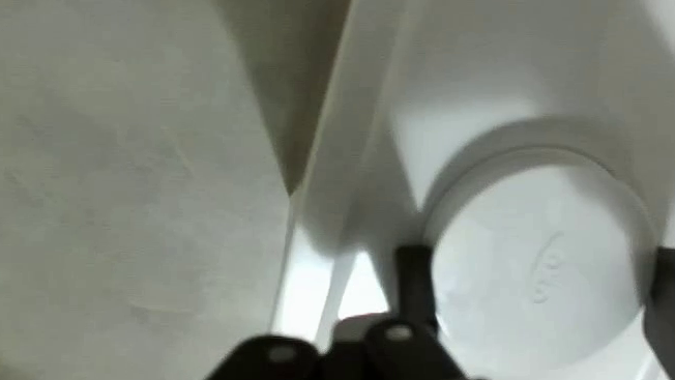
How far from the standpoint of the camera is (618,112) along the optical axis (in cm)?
15.4

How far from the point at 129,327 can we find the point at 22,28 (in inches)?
5.45

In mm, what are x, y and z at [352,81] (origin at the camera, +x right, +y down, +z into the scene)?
(3, -22, 155)

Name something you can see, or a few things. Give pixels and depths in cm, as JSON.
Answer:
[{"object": "lid", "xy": [544, 30], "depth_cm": 15.0}]

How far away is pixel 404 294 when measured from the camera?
5.61 inches

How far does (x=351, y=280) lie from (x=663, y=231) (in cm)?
7.1

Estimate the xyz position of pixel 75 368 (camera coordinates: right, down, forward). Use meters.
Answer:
(-0.122, 0.084, 0.368)

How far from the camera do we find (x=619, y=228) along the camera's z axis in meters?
0.155

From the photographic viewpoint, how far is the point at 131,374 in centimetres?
37.0

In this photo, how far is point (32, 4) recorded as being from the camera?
31.3 centimetres

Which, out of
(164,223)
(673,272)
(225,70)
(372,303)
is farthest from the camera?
(164,223)

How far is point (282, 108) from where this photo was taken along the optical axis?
0.327m

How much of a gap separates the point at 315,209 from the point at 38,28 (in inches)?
7.92

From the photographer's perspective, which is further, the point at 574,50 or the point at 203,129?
the point at 203,129

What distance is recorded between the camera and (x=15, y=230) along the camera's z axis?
34.5 cm

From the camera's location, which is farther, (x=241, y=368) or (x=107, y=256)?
(x=107, y=256)

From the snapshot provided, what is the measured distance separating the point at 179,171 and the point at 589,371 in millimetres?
211

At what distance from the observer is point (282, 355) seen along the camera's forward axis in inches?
4.57
